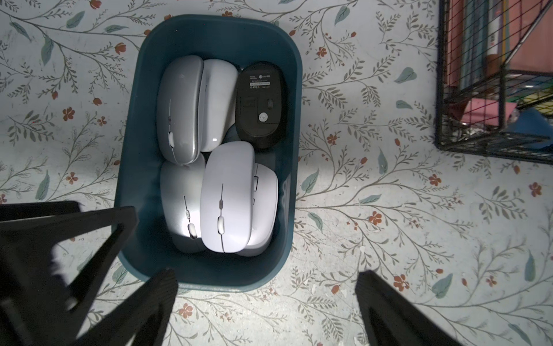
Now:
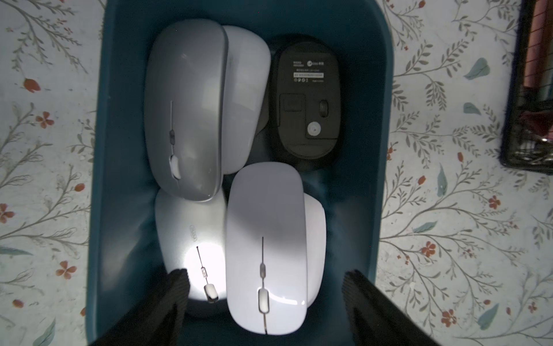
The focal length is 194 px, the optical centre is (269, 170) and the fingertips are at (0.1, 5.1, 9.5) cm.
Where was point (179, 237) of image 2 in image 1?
[174, 192]
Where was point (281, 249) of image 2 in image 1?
[234, 191]
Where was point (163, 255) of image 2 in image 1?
[163, 205]
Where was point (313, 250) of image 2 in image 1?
[263, 202]
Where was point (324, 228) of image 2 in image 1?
[276, 190]
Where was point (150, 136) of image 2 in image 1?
[159, 123]
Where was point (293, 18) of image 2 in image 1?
[250, 51]
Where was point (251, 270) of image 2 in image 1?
[214, 205]
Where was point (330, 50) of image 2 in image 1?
[274, 67]
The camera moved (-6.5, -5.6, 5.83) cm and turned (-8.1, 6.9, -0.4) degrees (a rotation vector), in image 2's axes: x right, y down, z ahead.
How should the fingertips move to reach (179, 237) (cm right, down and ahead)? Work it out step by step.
Same point in image 1: (174, 192)
Lens distortion: small
Without the rotation = (174, 192) rotated by (8.1, -6.9, 0.4) degrees = (144, 164)
Shift in y = 164 - 237 = -73 px
Pixels from centre = 164 - 170 = -6 px
Depth = (focal length * move down - pixels from centre * move ahead) / shift = (194 * (-5.6) - (-6) * 5.83) / (-73) = (-1086.4 - (-34.98)) / (-73) = -1051.42 / (-73) = 14.4 cm
Right of the camera ≈ -6.7 cm
Down from the camera ≈ 4.7 cm
From the fingertips = (right, down, depth) - fingertips = (-6.7, 4.7, 14.4) - (0.1, 5.1, 9.5) = (-6.8, -0.4, 4.9) cm
Between the fingers? no
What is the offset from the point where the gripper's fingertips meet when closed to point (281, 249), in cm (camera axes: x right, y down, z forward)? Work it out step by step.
Same point in image 1: (234, 191)
Lens distortion: small
Without the rotation = (234, 191) rotated by (8.1, -6.9, 0.4) degrees = (209, 163)
Shift in y = 163 - 249 = -86 px
Pixels from centre = 163 - 170 = -7 px
Depth = (focal length * move down - pixels from centre * move ahead) / shift = (194 * (-5.6) - (-7) * 5.83) / (-86) = (-1086.4 - (-40.81)) / (-86) = -1045.59 / (-86) = 12.2 cm
Right of the camera ≈ 0.8 cm
Down from the camera ≈ 4.6 cm
From the fingertips = (right, down, depth) - fingertips = (0.8, 4.6, 12.2) - (0.1, 5.1, 9.5) = (0.7, -0.5, 2.7) cm
Between the fingers? no
